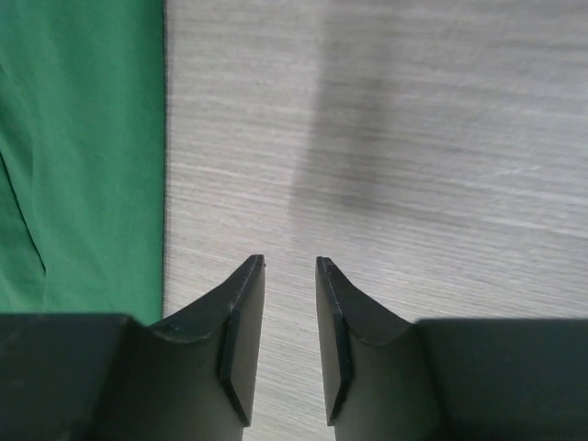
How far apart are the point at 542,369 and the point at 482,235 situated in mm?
139

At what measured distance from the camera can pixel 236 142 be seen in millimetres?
176

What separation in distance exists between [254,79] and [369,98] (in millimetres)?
52

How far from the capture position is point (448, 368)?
3.2 centimetres

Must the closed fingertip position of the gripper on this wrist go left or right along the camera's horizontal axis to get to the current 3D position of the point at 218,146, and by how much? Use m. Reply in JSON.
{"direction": "left", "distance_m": 0.036}

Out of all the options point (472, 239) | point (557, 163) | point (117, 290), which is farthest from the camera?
point (117, 290)

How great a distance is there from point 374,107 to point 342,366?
112 mm

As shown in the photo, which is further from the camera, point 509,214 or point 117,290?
point 117,290

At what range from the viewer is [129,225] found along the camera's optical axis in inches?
8.49

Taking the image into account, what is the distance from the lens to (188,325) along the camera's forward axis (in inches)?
2.95

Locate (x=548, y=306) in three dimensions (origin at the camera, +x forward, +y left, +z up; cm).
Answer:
(16.1, -11.5, -3.9)

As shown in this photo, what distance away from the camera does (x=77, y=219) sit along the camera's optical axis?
226 millimetres

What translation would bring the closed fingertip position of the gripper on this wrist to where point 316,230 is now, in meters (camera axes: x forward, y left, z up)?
(0.033, -0.013, 0.013)

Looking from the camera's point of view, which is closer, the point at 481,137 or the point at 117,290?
the point at 481,137

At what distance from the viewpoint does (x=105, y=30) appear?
0.536 ft

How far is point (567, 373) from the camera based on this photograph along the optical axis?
32 mm

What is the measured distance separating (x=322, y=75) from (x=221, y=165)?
68mm

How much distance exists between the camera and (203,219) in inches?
7.98

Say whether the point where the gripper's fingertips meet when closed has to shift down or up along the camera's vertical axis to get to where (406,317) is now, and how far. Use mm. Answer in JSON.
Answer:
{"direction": "down", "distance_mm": 33}

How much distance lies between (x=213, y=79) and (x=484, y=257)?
0.15m

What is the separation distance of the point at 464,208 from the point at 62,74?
203mm

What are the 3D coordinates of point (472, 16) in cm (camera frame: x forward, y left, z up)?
(12.6, -6.3, 7.2)

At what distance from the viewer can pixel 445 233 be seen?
0.532ft

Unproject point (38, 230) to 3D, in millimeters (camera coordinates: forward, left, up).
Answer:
(248, 179, -7)

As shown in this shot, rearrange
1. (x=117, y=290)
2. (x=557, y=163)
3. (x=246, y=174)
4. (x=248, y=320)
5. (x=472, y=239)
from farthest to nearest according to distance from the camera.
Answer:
(x=117, y=290)
(x=246, y=174)
(x=472, y=239)
(x=557, y=163)
(x=248, y=320)

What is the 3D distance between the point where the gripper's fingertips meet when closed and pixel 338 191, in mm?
44

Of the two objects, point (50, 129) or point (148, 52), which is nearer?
point (148, 52)
